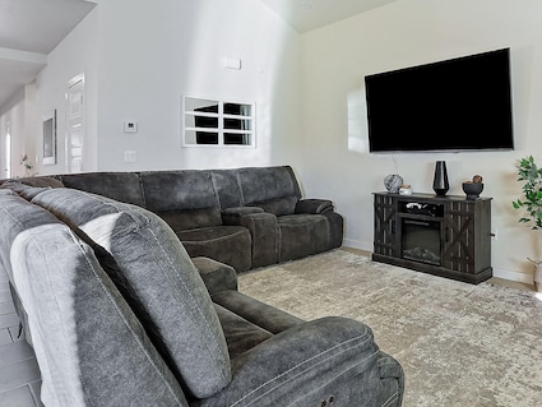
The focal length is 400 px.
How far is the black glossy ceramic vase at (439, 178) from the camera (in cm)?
398.6
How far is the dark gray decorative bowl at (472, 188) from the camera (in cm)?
374.2
